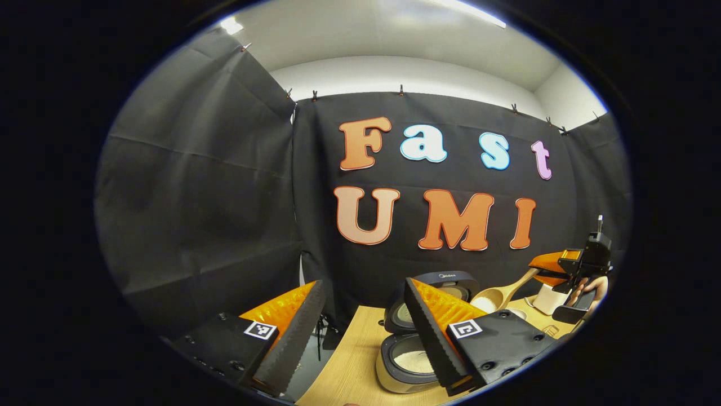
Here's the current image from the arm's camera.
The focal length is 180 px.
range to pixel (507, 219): 683 millimeters.
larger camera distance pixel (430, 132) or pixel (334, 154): Pixel (334, 154).
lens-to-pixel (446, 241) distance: 747 millimeters.
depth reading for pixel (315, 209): 971 millimeters.
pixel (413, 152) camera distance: 814 millimeters.
